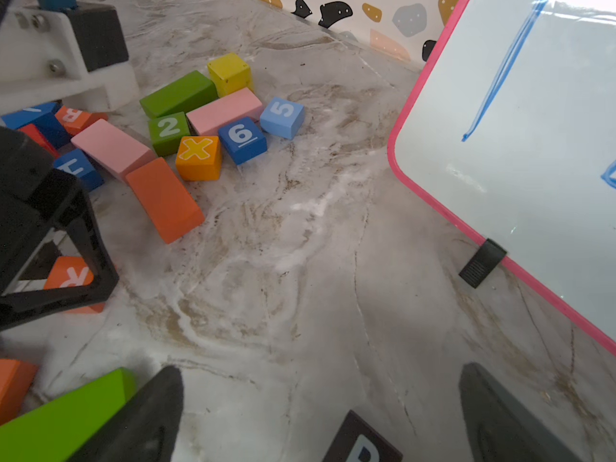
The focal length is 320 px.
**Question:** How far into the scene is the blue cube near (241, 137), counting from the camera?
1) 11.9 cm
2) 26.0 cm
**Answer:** 2) 26.0 cm

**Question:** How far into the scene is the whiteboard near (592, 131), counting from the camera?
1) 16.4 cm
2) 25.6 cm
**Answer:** 1) 16.4 cm

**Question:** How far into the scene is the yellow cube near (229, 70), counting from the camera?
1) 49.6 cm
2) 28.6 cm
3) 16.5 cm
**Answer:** 2) 28.6 cm

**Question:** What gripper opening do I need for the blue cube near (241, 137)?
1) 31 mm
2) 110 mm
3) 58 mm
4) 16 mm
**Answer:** 1) 31 mm

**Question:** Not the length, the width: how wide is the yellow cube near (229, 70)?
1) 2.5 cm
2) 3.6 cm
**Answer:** 2) 3.6 cm

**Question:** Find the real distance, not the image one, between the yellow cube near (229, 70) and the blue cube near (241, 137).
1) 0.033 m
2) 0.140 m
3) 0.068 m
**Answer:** 3) 0.068 m

